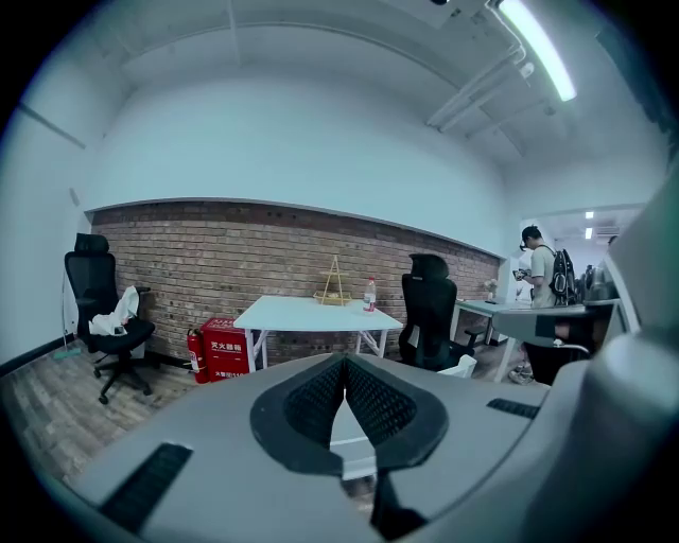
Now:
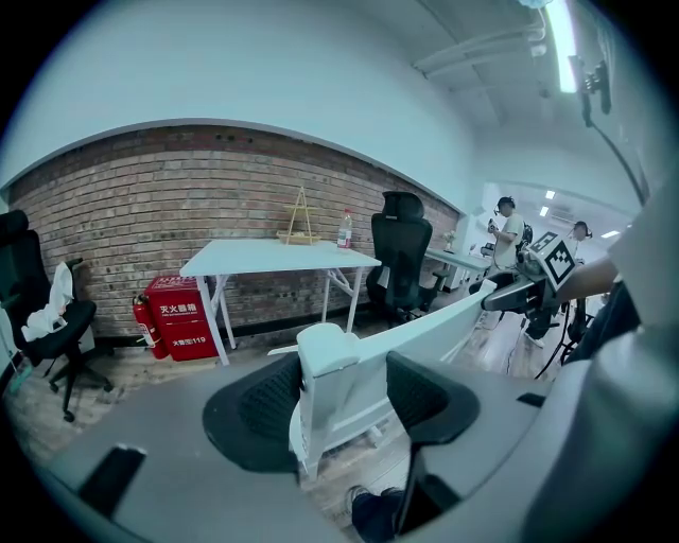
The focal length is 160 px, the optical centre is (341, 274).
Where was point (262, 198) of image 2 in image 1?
[304, 264]
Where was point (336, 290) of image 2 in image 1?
[366, 347]
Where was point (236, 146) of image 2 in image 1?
[283, 222]
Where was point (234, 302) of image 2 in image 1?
[274, 348]
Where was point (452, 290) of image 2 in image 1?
[500, 342]
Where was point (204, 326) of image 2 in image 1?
[244, 364]
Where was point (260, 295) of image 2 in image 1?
[297, 345]
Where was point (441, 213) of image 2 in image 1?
[479, 262]
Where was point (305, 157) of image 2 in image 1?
[339, 228]
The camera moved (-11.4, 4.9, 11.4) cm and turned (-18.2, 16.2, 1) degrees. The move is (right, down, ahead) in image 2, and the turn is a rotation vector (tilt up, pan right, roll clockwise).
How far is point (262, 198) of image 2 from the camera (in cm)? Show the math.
Same point in image 1: (304, 264)
Lens distortion: too large to triangulate
Depth ≈ 89.7 cm
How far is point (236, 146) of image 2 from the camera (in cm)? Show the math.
Same point in image 1: (283, 222)
Lens distortion: too large to triangulate
Depth ≈ 69.9 cm
